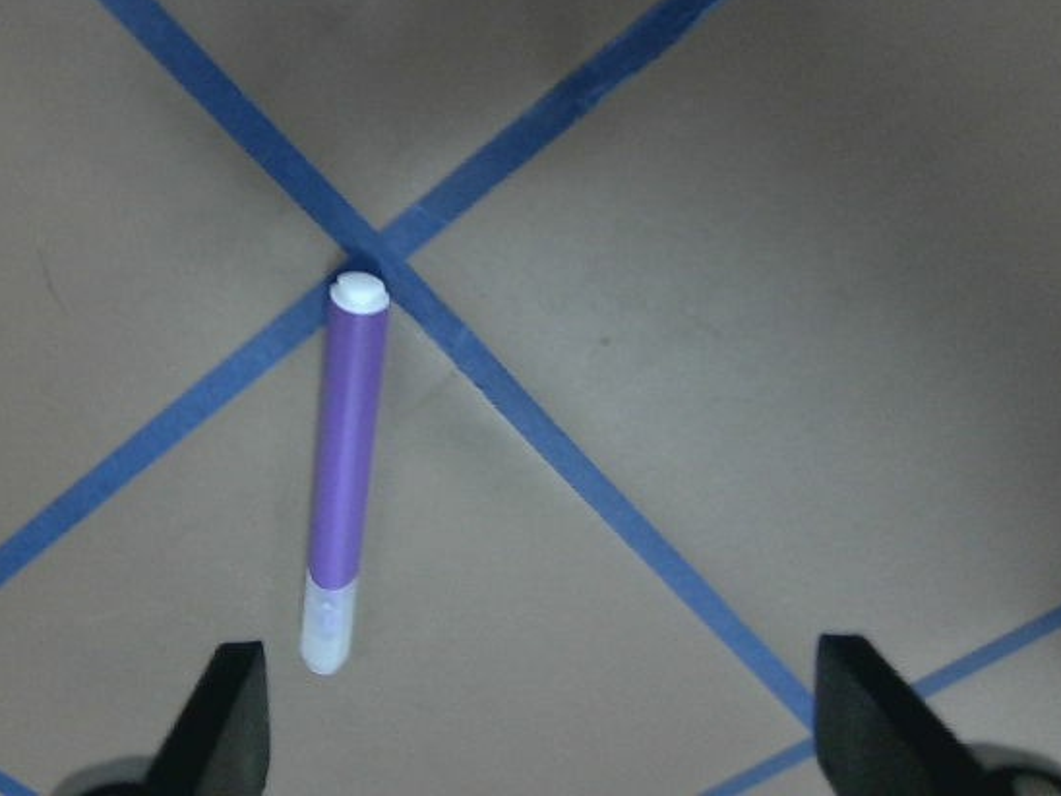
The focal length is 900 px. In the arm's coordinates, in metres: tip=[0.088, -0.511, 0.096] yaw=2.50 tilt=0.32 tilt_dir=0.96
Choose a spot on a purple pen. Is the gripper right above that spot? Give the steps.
Purple pen: pixel (359, 303)
Where the gripper would land: (507, 387)
Gap right in the image ≈ -0.038 m
Gap up in the image ≈ 0.032 m
Image right, in the arm's axes = (cos(yaw), sin(yaw)) = (cos(2.50), sin(2.50)) = (-0.801, 0.598)
Image up, in the arm's axes = (-sin(yaw), cos(yaw)) = (-0.598, -0.801)
Move = gap right × image right + gap up × image up = -0.038 × (-0.801, 0.598) + 0.032 × (-0.598, -0.801) = (0.011, -0.048) m
Goal = tip + move = (0.088, -0.511) + (0.011, -0.048) = (0.099, -0.559) m
Distance to move = √(0.011² + (-0.048)²) = 0.049 m
Lined up (within 0.02 m)? 0.049 ≥ 0.02, so no
